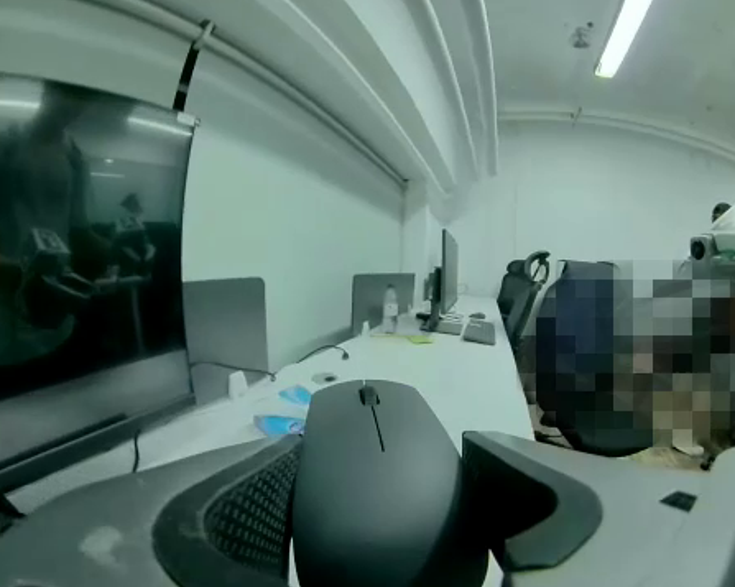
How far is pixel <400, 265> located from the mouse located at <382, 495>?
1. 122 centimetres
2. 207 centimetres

2

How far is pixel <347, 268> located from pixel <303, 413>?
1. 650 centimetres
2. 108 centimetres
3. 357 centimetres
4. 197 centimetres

2

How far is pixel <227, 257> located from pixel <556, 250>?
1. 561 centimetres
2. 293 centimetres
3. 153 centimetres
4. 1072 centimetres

2

